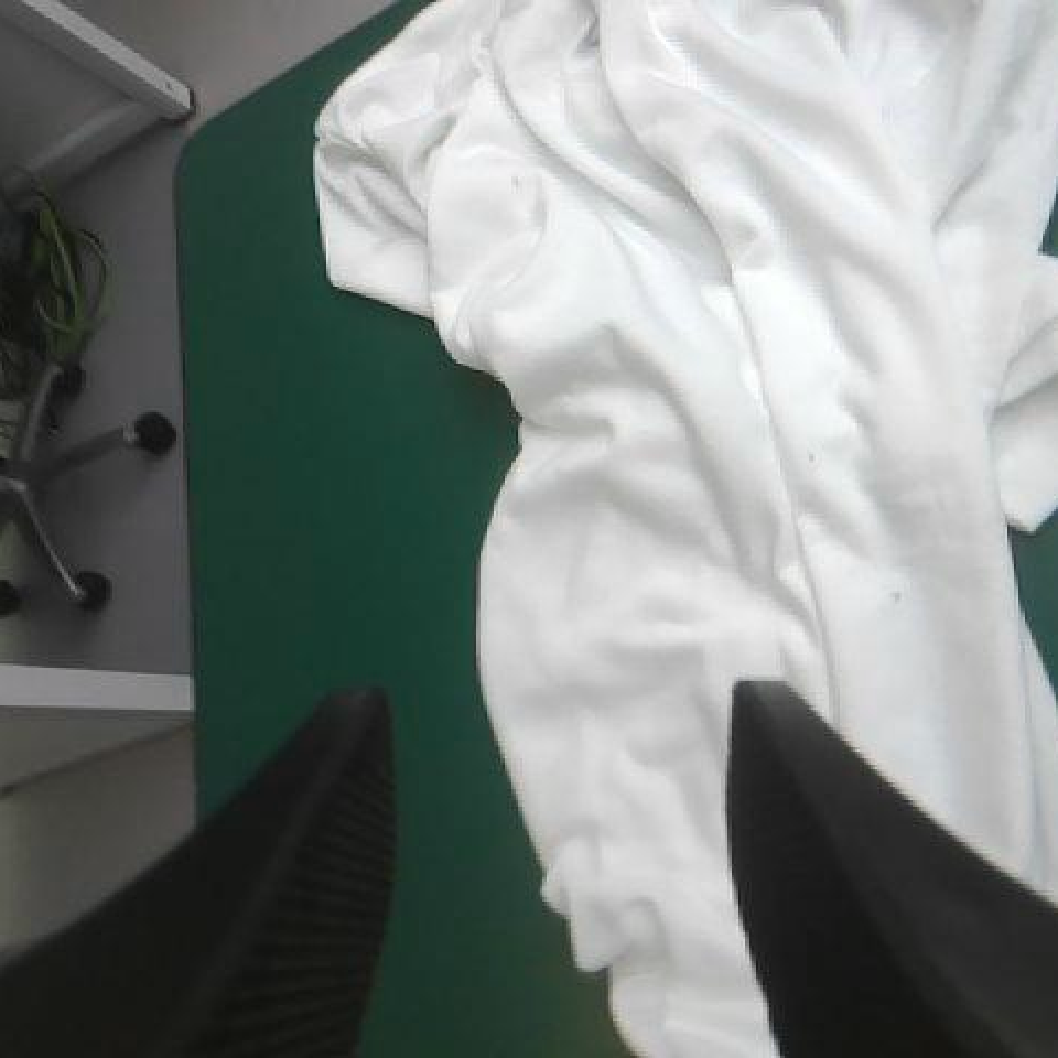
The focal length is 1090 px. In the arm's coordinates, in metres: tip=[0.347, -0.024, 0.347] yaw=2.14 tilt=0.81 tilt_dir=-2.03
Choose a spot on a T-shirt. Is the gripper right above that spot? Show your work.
T-shirt: pixel (783, 400)
Going straight down, the gripper lands at: (967, 784)
Error right in the picture ≈ -0.042 m
Error up in the picture ≈ 0.134 m
Picture right, in the arm's axes = (cos(yaw), sin(yaw)) = (cos(2.14), sin(2.14)) = (-0.539, 0.842)
Picture up, in the arm's axes = (-sin(yaw), cos(yaw)) = (-0.842, -0.539)
Move = error right × picture right + error up × picture up = -0.042 × (-0.539, 0.842) + 0.134 × (-0.842, -0.539) = (-0.090, -0.108) m
Target = tip + move = (0.347, -0.024) + (-0.090, -0.108) = (0.257, -0.132) m
Distance to move = √((-0.090)² + (-0.108)²) = 0.141 m
Lined up (within 0.02 m)? 0.141 ≥ 0.02, so no
